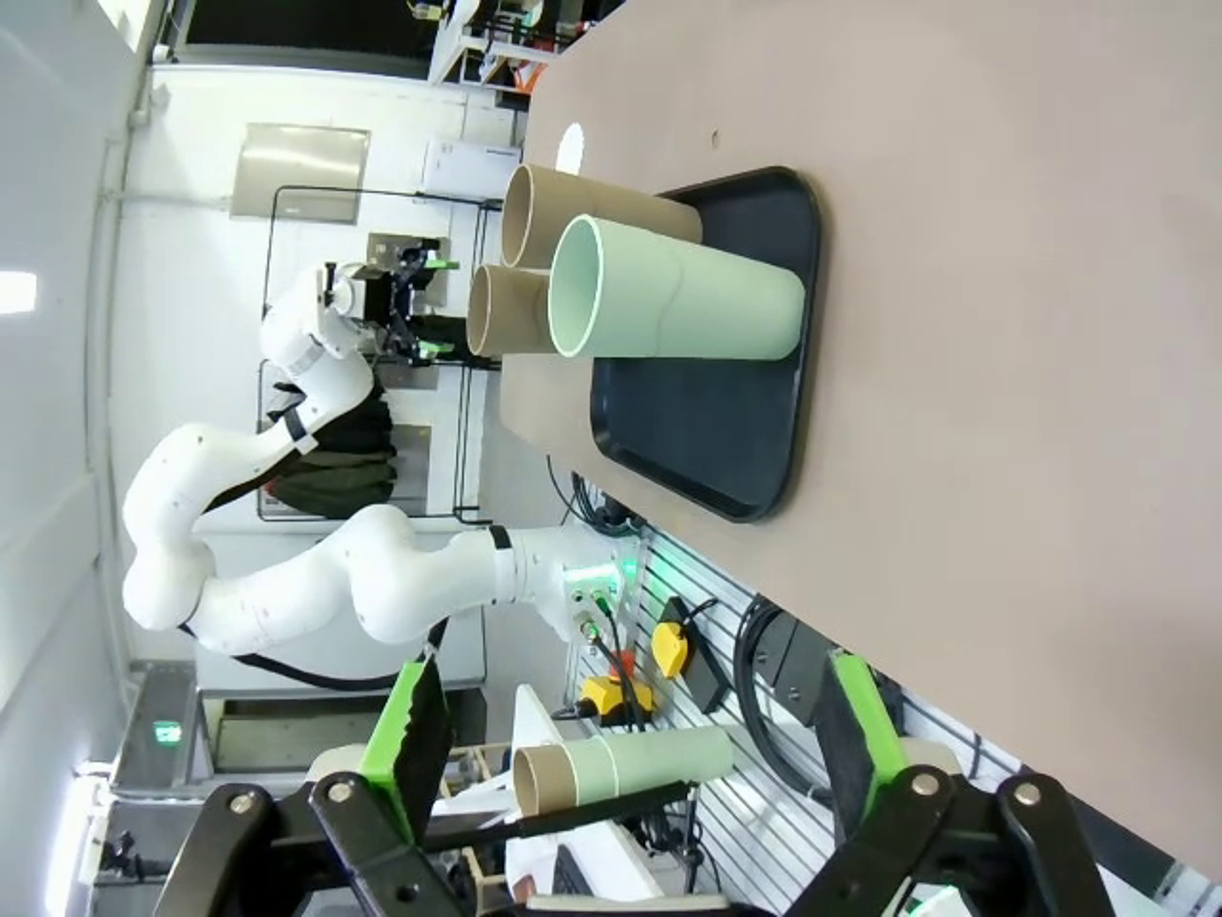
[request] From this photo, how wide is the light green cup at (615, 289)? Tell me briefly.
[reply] It's about 7.2 centimetres across.
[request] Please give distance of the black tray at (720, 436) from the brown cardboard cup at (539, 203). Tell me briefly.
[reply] Around 23.2 centimetres.
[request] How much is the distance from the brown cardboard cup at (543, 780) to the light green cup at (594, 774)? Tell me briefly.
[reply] ~5.7 centimetres
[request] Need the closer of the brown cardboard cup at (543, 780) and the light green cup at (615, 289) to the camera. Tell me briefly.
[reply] It's the light green cup.
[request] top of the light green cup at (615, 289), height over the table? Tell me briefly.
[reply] Its top is 16.2 centimetres up.
